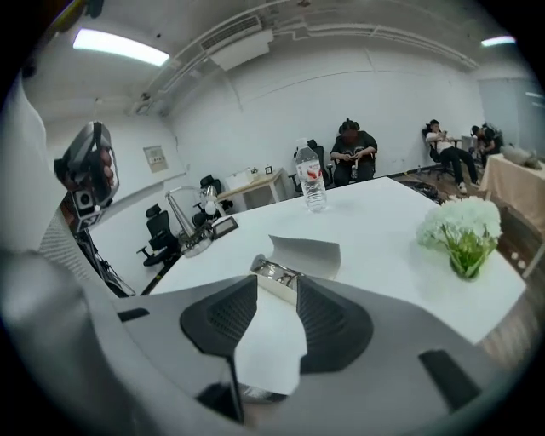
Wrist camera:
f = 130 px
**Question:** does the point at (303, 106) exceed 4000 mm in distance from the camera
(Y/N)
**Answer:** N.

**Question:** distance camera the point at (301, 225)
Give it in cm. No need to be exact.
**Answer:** 38 cm.

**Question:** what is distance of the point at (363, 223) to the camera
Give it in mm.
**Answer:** 283 mm.

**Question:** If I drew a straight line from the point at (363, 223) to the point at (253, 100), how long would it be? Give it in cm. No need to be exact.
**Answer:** 264 cm.

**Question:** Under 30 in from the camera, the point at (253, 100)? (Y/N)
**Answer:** N.

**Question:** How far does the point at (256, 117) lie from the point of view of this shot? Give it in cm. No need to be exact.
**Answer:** 196 cm.

